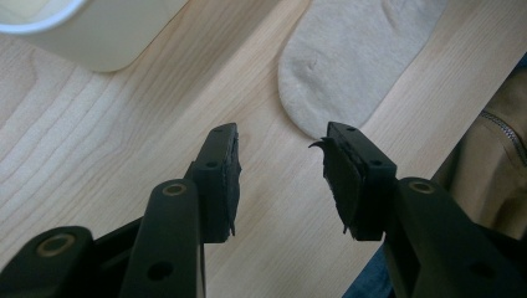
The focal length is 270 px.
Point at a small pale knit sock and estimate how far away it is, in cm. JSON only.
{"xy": [359, 39], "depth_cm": 19.1}
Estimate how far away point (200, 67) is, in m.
0.176
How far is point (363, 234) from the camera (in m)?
0.083
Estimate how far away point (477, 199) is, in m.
0.213
